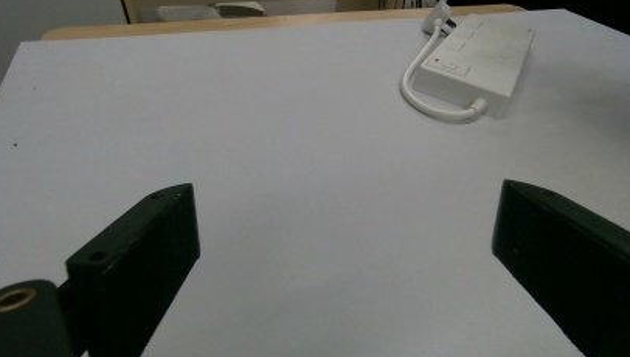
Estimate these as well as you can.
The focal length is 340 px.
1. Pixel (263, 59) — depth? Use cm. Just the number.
36.0
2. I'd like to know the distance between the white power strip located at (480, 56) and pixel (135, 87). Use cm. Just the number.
34.1
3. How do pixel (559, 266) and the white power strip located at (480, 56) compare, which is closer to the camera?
pixel (559, 266)
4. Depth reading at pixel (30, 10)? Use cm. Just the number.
110.2
